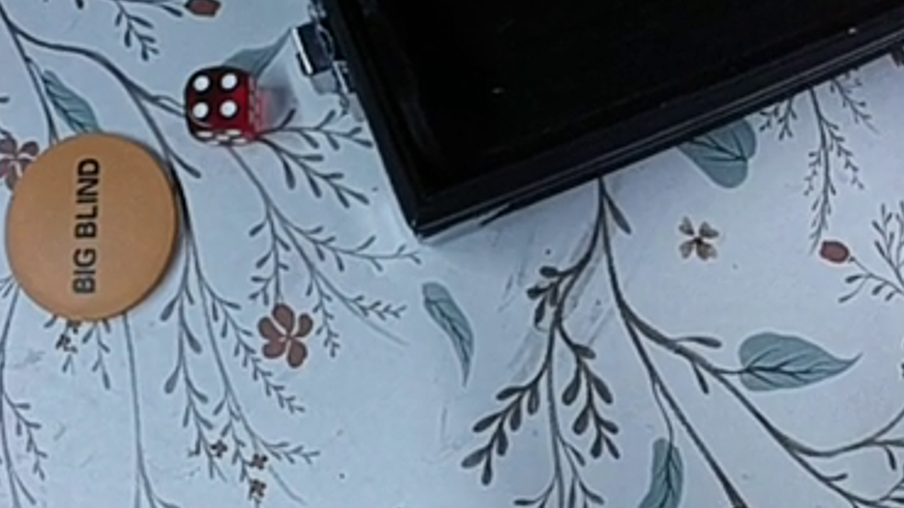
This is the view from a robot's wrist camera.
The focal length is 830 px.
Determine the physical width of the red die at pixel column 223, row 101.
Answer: About 1.8 cm.
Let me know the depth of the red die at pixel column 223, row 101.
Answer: Looks like 19.6 cm.
